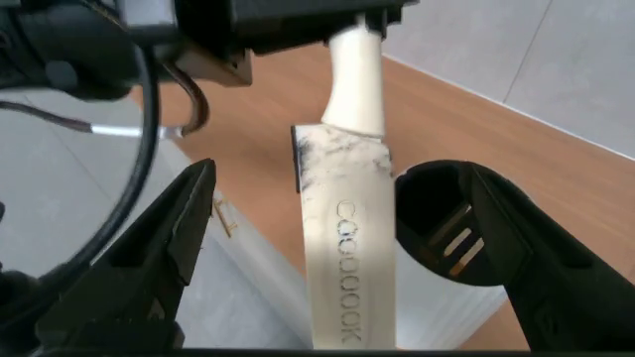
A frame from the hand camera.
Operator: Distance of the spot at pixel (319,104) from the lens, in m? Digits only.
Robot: 0.800
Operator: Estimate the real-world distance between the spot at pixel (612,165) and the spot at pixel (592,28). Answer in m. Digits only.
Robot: 0.261
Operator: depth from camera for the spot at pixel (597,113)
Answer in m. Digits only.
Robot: 0.586
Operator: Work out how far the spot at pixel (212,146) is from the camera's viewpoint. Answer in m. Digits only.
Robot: 0.727
